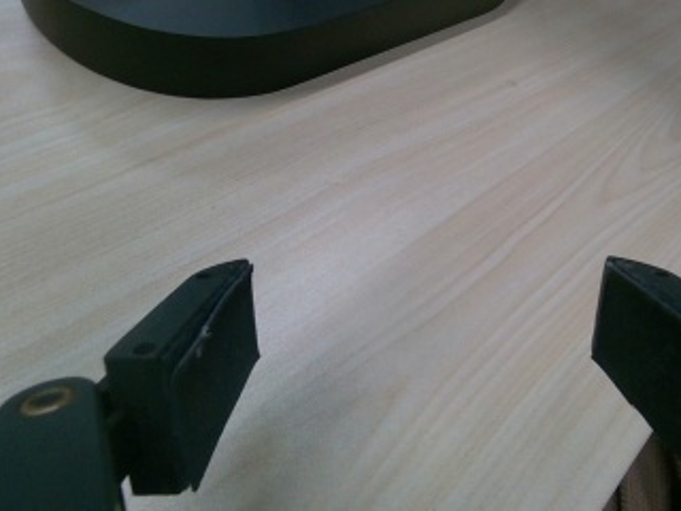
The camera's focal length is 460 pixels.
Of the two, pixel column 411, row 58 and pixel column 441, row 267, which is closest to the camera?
Pixel column 441, row 267.
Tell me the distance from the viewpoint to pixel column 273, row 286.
About 16.2cm.
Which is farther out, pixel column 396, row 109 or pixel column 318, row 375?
Pixel column 396, row 109.
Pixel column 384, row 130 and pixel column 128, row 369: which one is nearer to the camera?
Pixel column 128, row 369.
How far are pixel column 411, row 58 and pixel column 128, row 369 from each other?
About 21.9cm.
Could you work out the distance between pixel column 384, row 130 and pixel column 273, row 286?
About 9.2cm.
